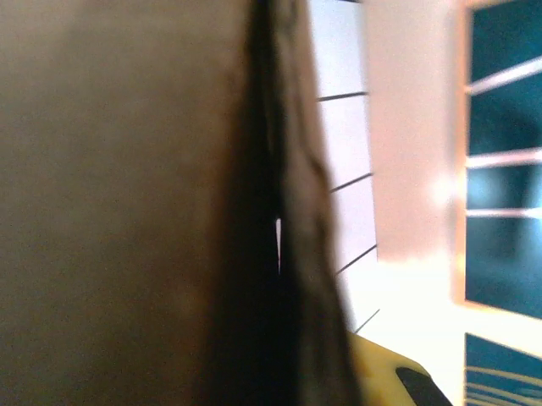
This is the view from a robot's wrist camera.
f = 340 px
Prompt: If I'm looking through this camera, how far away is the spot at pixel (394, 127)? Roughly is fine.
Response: 15in

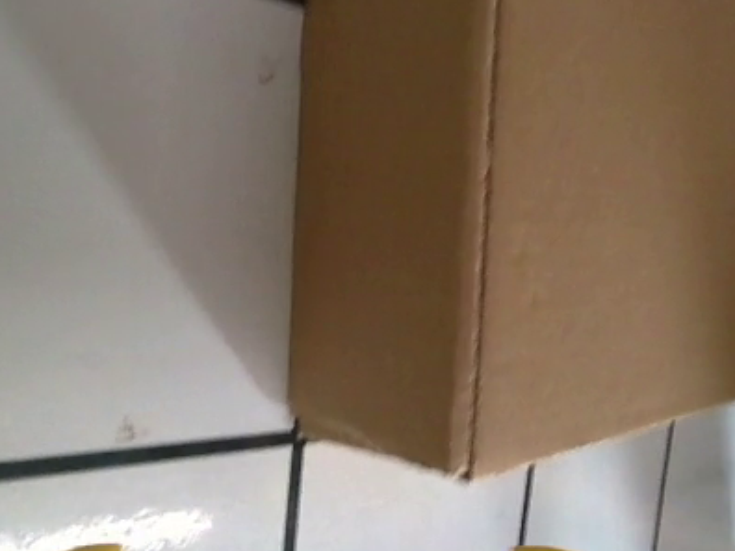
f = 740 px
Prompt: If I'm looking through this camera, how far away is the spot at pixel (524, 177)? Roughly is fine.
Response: 6in

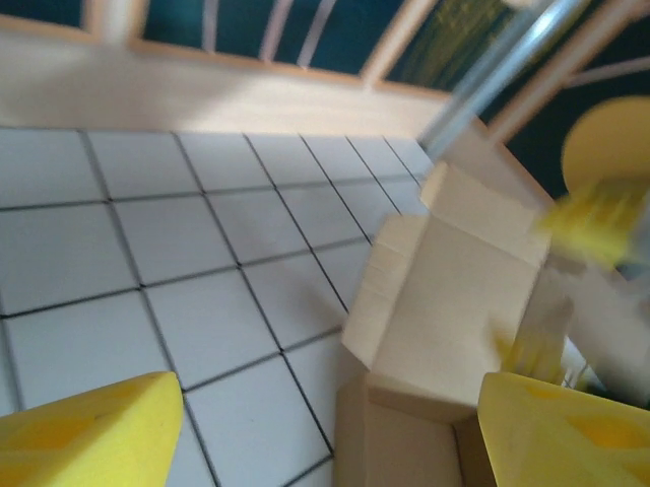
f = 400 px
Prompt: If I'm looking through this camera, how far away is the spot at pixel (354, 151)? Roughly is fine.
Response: 26in

